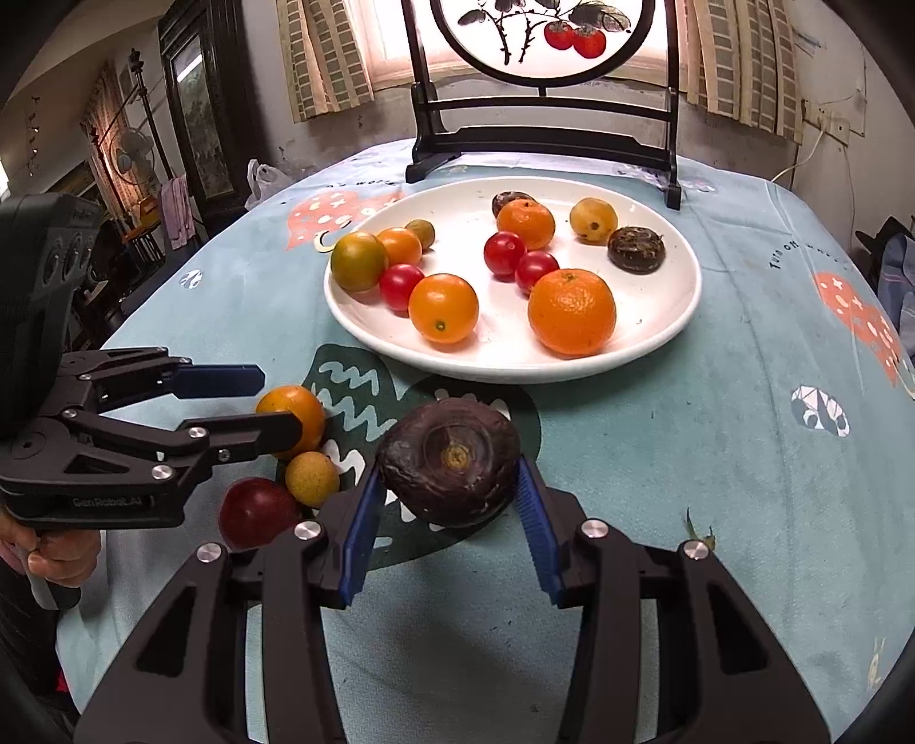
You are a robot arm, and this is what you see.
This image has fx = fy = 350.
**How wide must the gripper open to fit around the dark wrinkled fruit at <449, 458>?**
I'd put it at 4.4 cm.

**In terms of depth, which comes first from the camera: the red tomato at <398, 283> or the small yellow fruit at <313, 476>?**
The small yellow fruit is the nearer one.

